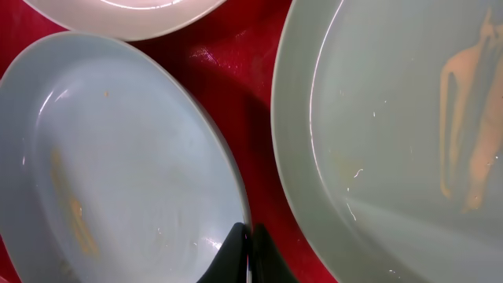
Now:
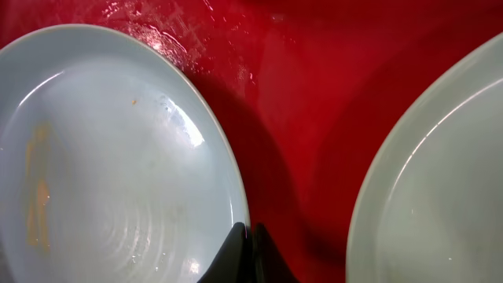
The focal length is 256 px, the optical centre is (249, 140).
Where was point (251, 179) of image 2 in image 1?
[198, 92]
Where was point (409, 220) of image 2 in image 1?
[338, 97]
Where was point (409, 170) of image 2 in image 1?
[330, 47]
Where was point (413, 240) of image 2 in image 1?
[343, 115]
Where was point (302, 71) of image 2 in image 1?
out of view
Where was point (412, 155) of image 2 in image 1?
[330, 31]
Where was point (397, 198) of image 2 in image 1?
[323, 78]
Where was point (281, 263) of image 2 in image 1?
on the gripper
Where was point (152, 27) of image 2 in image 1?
out of view
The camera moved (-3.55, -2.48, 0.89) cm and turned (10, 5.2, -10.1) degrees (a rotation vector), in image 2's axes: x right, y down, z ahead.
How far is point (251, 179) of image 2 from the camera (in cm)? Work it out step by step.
Same point in image 1: (198, 92)
Lens distortion: small
With the camera's turn undone = (198, 92) rotated by (-10, -5.2, 10.1) degrees = (180, 126)
Parallax in x = 180 - 251 = -71 px
Pixels from centre = 180 - 249 = -69 px
Depth = (focal length * move right - pixels from centre * move ahead) / parallax = (256 * (-3.55) - (-69) * 0.89) / (-71) = (-908.8 - (-61.41)) / (-71) = -847.39 / (-71) = 11.9 cm
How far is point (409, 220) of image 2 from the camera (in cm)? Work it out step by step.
Same point in image 1: (338, 97)
Lens distortion: small
With the camera's turn undone = (338, 97) rotated by (-10, -5.2, 10.1) degrees = (314, 156)
Parallax in x = 314 - 409 = -95 px
Pixels from centre = 314 - 249 = 65 px
Depth = (focal length * move right - pixels from centre * move ahead) / parallax = (256 * (-3.55) - 65 * 0.89) / (-95) = (-908.8 - 57.85) / (-95) = -966.65 / (-95) = 10.2 cm
